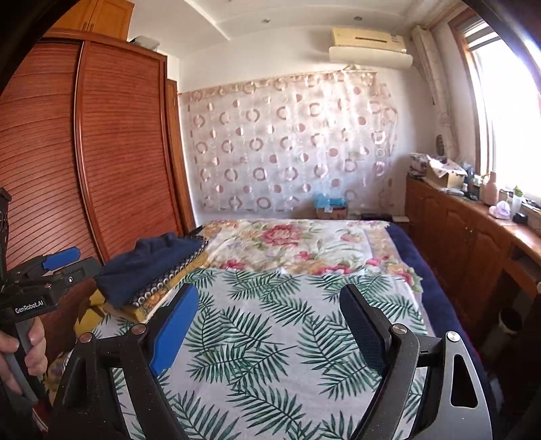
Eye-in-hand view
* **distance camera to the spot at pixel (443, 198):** 122.3 cm
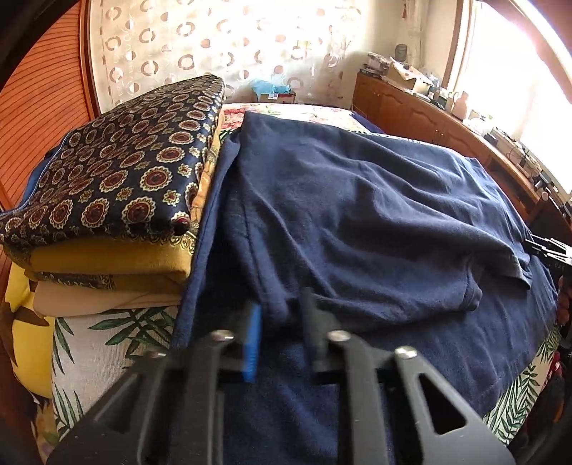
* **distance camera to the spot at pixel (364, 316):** 11.3 cm
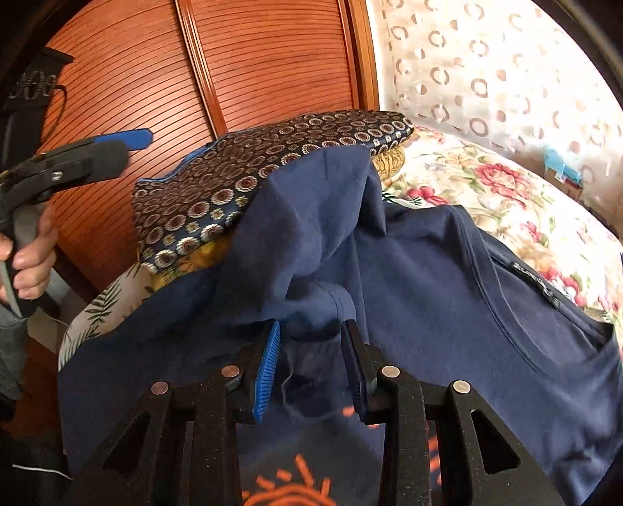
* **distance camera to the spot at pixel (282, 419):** 11.2 cm
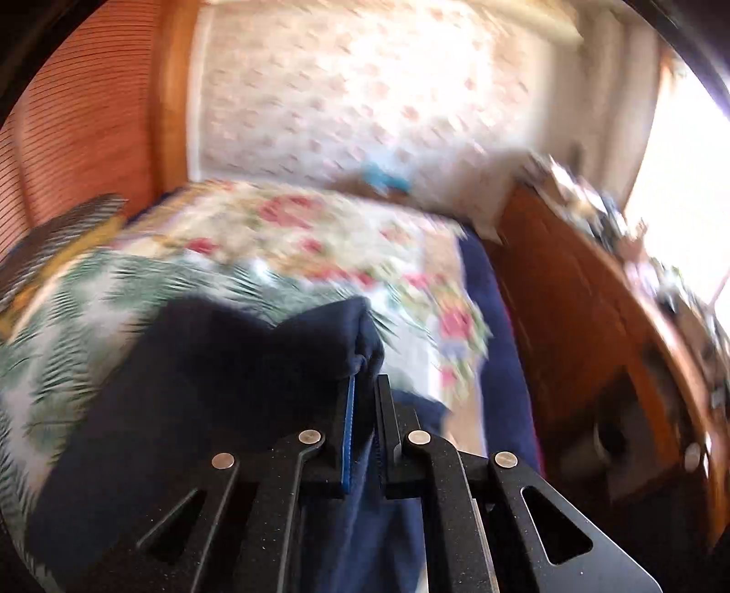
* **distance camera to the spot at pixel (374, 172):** 165.4 cm
